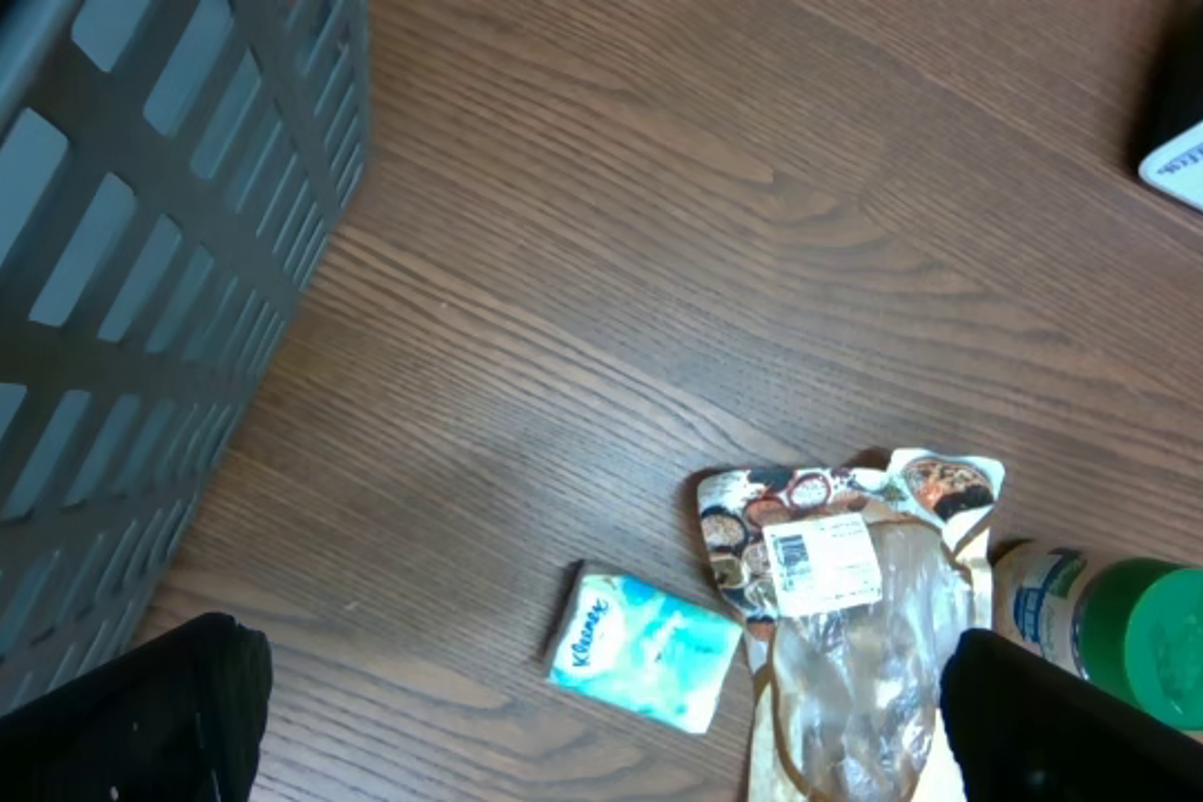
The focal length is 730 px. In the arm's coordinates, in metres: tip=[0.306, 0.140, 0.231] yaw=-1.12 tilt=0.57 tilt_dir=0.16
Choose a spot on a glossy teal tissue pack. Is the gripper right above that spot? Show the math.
Glossy teal tissue pack: pixel (642, 647)
Where the gripper would land: (500, 519)
Gap right in the image ≈ 0.061 m
Gap up in the image ≈ -0.052 m
Image right, in the arm's axes = (cos(yaw), sin(yaw)) = (cos(-1.12), sin(-1.12)) = (0.436, -0.900)
Image up, in the arm's axes = (-sin(yaw), cos(yaw)) = (0.900, 0.436)
Move = gap right * image right + gap up * image up = 0.061 * (0.436, -0.900) + (-0.052) * (0.900, 0.436) = (-0.020, -0.078) m
Target = tip + move = (0.306, 0.140) + (-0.020, -0.078) = (0.286, 0.062) m
Length of the move = sqrt((-0.020)^2 + (-0.078)^2) = 0.081 m
Lined up (within 0.02 m)? 0.081 >= 0.02, so no
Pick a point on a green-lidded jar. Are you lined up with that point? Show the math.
Green-lidded jar: pixel (1141, 622)
Where the gripper would land: (500, 519)
Gap right in the image ≈ 0.253 m
Gap up in the image ≈ -0.036 m
Image right, in the arm's axes = (cos(yaw), sin(yaw)) = (cos(-1.12), sin(-1.12)) = (0.436, -0.900)
Image up, in the arm's axes = (-sin(yaw), cos(yaw)) = (0.900, 0.436)
Move = gap right * image right + gap up * image up = 0.253 * (0.436, -0.900) + (-0.036) * (0.900, 0.436) = (0.078, -0.243) m
Target = tip + move = (0.306, 0.140) + (0.078, -0.243) = (0.384, -0.103) m
Length of the move = sqrt(0.078^2 + (-0.243)^2) = 0.255 m
Lined up (within 0.02 m)? 0.255 >= 0.02, so no
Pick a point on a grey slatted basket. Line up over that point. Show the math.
Grey slatted basket: pixel (128, 134)
Where the gripper would land: (500, 519)
Gap right in the image ≈ -0.075 m
Gap up in the image ≈ 0.082 m
Image right, in the arm's axes = (cos(yaw), sin(yaw)) = (cos(-1.12), sin(-1.12)) = (0.436, -0.900)
Image up, in the arm's axes = (-sin(yaw), cos(yaw)) = (0.900, 0.436)
Move = gap right * image right + gap up * image up = -0.075 * (0.436, -0.900) + 0.082 * (0.900, 0.436) = (0.041, 0.103) m
Target = tip + move = (0.306, 0.140) + (0.041, 0.103) = (0.347, 0.243) m
Length of the move = sqrt(0.041^2 + 0.103^2) = 0.111 m
Already lined up (within 0.02 m)? 0.111 >= 0.02, so no
